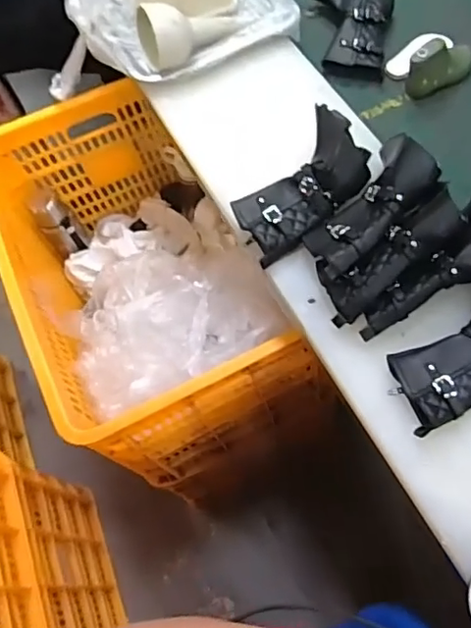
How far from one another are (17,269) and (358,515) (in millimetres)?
839

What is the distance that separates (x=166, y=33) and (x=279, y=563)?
1.113 m

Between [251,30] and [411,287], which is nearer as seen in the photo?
[411,287]

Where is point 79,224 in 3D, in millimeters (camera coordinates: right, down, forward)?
(-316, -190, 1255)

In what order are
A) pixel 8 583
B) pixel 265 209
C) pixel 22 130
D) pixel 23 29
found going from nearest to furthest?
pixel 265 209, pixel 8 583, pixel 22 130, pixel 23 29

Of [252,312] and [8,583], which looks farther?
[8,583]

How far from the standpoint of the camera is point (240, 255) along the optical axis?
88.5cm

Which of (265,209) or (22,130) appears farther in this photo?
(22,130)

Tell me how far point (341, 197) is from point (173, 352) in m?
0.352

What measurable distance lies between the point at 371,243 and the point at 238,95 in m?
0.379

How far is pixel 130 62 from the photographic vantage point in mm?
888

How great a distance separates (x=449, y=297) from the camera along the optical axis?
64.2 cm

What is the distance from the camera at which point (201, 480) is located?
53.96 inches

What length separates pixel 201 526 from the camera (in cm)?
134.9

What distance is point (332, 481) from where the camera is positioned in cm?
124.6

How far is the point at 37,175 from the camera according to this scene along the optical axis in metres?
1.139

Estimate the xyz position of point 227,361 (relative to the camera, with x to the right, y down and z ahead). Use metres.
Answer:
(-0.004, 0.068, 0.796)

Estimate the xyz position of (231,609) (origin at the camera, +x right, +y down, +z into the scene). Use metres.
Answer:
(0.002, 0.670, 1.279)

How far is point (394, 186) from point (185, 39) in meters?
0.411

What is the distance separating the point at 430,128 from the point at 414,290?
1.204ft

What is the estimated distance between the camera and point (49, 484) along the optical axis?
48.57 inches

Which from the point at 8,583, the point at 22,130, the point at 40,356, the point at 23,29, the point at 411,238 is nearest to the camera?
the point at 411,238

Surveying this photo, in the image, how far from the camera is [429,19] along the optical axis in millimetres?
955
